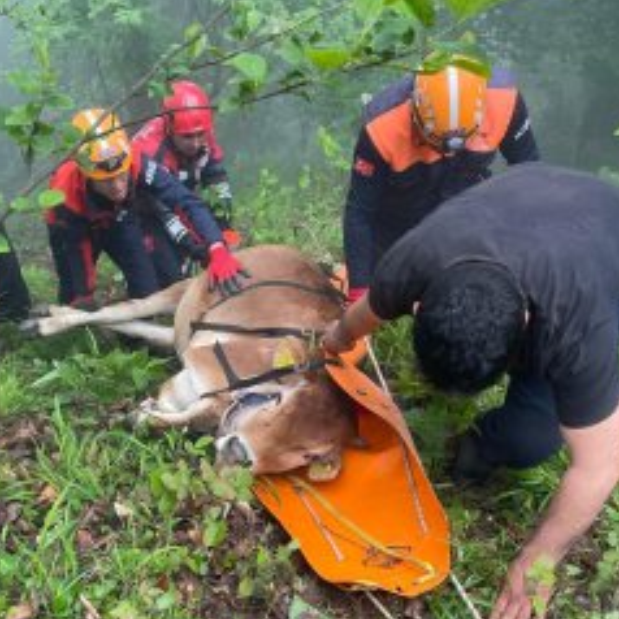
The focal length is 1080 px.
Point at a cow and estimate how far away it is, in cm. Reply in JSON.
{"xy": [243, 362], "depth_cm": 310.5}
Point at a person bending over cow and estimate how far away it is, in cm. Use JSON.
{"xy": [521, 326], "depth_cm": 251.9}
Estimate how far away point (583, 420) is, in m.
2.573
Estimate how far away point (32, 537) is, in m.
2.733
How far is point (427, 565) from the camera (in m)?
2.716
